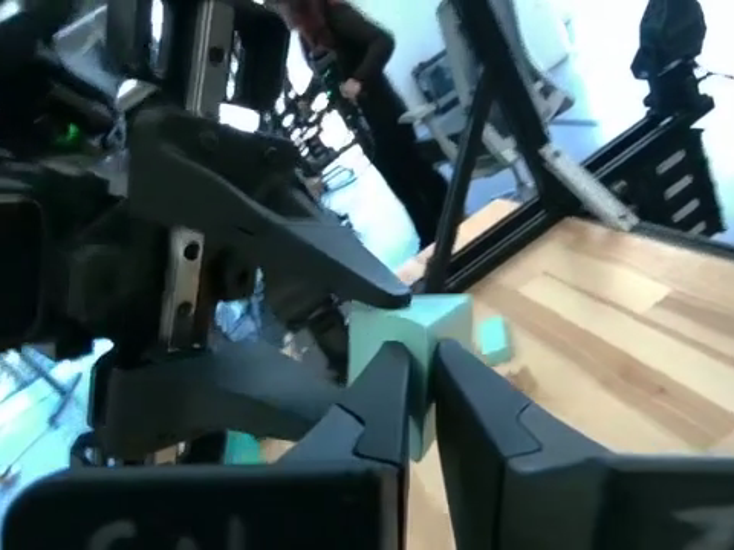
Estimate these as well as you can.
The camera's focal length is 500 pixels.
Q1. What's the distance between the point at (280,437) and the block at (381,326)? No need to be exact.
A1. About 5 centimeters, straight-line.

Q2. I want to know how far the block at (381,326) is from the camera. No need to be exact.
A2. Depth: 11 centimeters.

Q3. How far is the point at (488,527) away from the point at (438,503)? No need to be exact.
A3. Just about 41 centimeters.

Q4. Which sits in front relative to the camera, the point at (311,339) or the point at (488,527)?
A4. Pretty sure it's the point at (488,527).

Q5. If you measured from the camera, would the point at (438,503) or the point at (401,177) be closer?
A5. The point at (438,503) is closer.

